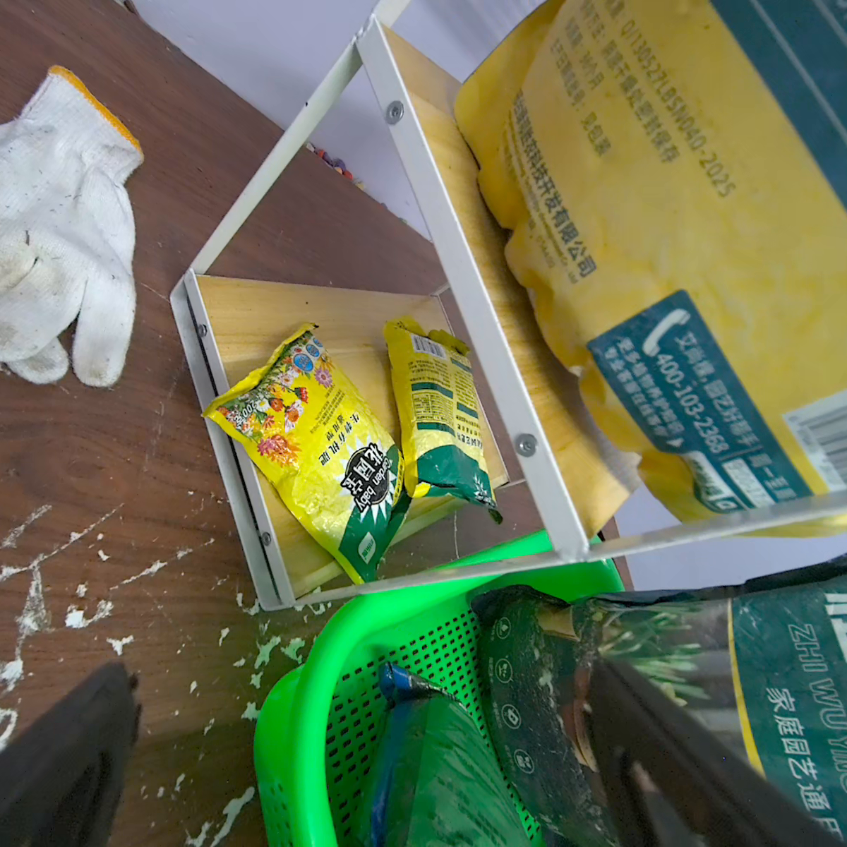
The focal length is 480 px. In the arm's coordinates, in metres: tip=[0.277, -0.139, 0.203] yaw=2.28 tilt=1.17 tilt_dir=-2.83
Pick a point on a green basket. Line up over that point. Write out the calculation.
Green basket: pixel (322, 716)
Where the gripper would land: (67, 709)
Error right in the picture: about 0.066 m
Error up in the picture: about -0.004 m
Picture right, in the arm's axes = (cos(yaw), sin(yaw)) = (cos(2.28), sin(2.28)) = (-0.651, 0.759)
Picture up, in the arm's axes = (-sin(yaw), cos(yaw)) = (-0.759, -0.651)
Move = error right * picture right + error up * picture up = 0.066 * (-0.651, 0.759) + (-0.004) * (-0.759, -0.651) = (-0.040, 0.053) m
New position = tip + move = (0.277, -0.139) + (-0.040, 0.053) = (0.237, -0.086) m
Length of the move = sqrt((-0.040)^2 + 0.053^2) = 0.066 m
Lined up to begin with (within 0.02 m)? 0.066 >= 0.02, so no
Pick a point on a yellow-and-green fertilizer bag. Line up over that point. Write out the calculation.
Yellow-and-green fertilizer bag: pixel (294, 413)
Where the gripper would land: (67, 709)
Error right in the picture: about 0.064 m
Error up in the picture: about 0.142 m
Picture right, in the arm's axes = (cos(yaw), sin(yaw)) = (cos(2.28), sin(2.28)) = (-0.651, 0.759)
Picture up, in the arm's axes = (-sin(yaw), cos(yaw)) = (-0.759, -0.651)
Move = error right * picture right + error up * picture up = 0.064 * (-0.651, 0.759) + 0.142 * (-0.759, -0.651) = (-0.149, -0.044) m
New position = tip + move = (0.277, -0.139) + (-0.149, -0.044) = (0.128, -0.183) m
Length of the move = sqrt((-0.149)^2 + (-0.044)^2) = 0.155 m
Lined up to begin with (within 0.02 m)? 0.155 >= 0.02, so no
